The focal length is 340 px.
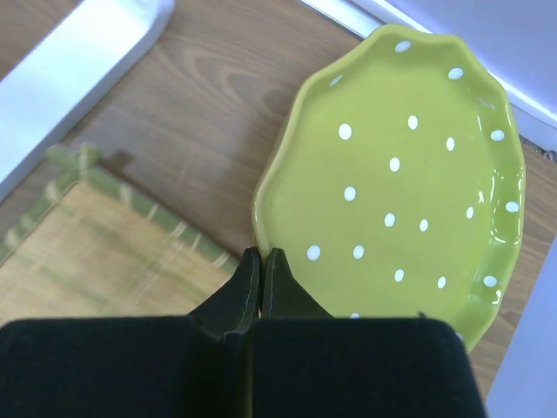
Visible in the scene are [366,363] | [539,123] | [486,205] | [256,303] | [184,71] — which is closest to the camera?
[366,363]

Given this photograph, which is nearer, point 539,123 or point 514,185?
point 514,185

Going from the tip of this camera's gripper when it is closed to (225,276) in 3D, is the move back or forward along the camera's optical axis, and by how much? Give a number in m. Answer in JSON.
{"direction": "forward", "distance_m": 0.055}

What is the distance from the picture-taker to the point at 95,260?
0.603 ft

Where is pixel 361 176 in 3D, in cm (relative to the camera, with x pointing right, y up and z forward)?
(4.1, 1.7, 17.2)

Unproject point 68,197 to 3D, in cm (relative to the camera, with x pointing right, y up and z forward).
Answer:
(-10.9, 0.7, 17.4)

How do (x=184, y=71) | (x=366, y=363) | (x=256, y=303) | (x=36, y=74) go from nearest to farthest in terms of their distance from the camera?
(x=366, y=363)
(x=256, y=303)
(x=36, y=74)
(x=184, y=71)

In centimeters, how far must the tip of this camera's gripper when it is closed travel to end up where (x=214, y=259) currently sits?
6.3

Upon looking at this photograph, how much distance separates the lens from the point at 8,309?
0.575 ft

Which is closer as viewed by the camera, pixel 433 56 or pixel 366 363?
pixel 366 363

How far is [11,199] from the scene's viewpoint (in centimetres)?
17.4

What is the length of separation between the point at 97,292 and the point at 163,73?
12.6 cm

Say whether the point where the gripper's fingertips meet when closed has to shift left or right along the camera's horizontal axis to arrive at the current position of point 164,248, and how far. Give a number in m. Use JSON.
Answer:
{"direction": "left", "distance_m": 0.060}

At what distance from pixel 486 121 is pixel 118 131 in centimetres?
20.7

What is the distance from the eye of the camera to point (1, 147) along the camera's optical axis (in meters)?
0.157

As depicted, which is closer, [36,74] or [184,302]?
[36,74]

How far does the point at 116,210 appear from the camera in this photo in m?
0.184

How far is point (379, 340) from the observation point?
32mm

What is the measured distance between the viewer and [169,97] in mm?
191

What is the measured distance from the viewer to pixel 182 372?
1.42 inches

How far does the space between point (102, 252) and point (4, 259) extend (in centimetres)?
4.5

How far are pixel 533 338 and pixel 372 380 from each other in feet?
1.140

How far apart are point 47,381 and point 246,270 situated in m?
0.084

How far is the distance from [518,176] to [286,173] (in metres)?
0.148

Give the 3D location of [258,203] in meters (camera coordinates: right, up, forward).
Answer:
(-0.009, 0.003, 0.137)

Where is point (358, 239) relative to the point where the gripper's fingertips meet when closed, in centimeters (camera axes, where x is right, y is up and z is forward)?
(4.6, 0.5, 2.7)

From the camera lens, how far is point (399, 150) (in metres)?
0.181
